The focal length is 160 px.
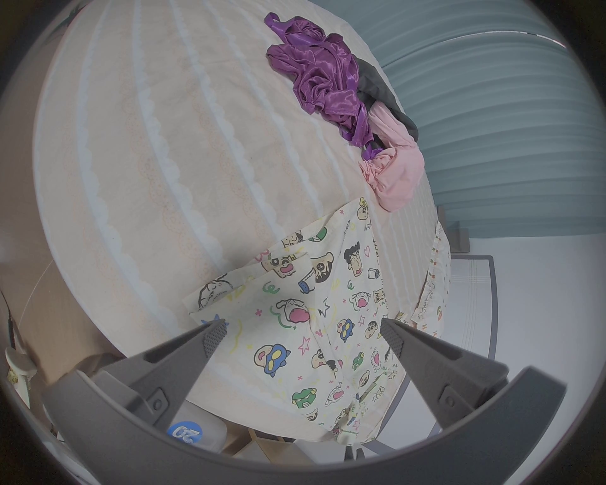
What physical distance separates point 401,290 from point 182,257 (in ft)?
1.823

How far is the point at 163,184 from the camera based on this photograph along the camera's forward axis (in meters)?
0.120

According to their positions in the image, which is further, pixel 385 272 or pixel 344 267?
pixel 385 272

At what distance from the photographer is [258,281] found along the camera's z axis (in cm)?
16.2

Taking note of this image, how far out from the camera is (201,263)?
5.67 inches

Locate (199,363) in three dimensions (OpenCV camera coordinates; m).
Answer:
(-0.050, 0.059, 0.061)

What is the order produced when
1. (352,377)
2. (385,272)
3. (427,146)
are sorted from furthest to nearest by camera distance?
(427,146)
(385,272)
(352,377)

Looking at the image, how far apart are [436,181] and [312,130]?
1.478m

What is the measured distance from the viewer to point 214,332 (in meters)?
0.078

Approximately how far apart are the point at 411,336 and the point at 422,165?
379 mm

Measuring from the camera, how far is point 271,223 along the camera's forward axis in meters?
0.197

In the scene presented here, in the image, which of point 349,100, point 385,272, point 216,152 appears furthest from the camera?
point 385,272

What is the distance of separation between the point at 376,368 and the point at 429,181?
150.1cm

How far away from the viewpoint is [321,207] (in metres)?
0.246

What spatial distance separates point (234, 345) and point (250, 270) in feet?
0.268

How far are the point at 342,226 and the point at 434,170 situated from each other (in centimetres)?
146.3

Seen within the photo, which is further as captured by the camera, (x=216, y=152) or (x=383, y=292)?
(x=383, y=292)

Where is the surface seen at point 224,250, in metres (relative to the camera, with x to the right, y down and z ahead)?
(-0.080, 0.008, 0.160)

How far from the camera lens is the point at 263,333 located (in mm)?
162

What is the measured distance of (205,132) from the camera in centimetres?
14.3

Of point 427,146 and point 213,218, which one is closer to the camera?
point 213,218

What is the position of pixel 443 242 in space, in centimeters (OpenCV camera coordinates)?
(86.0, -0.3, 79.9)

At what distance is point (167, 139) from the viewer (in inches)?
4.66
